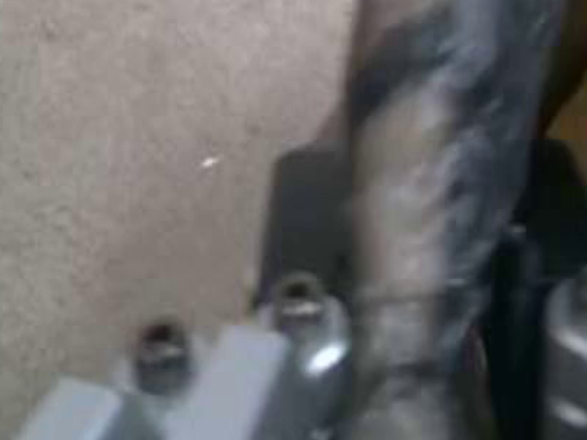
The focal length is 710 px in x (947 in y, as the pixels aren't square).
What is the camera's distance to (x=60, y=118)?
36.5cm

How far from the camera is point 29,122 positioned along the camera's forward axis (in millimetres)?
363

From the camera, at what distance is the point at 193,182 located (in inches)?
14.51

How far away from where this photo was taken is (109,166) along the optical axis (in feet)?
1.20

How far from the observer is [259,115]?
0.38 m

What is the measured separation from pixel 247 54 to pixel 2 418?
0.18 meters

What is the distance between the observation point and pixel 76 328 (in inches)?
13.86

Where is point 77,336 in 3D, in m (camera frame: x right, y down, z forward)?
(-0.102, 0.040, 0.352)

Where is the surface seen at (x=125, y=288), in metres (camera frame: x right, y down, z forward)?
(-0.081, 0.024, 0.358)

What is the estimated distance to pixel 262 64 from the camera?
38.2 centimetres

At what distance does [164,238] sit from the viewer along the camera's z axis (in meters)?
0.36

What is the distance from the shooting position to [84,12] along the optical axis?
1.229ft

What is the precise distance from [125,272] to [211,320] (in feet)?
0.15

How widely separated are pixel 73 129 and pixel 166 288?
0.08m

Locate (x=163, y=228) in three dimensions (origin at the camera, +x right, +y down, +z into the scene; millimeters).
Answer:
(-64, 2, 364)
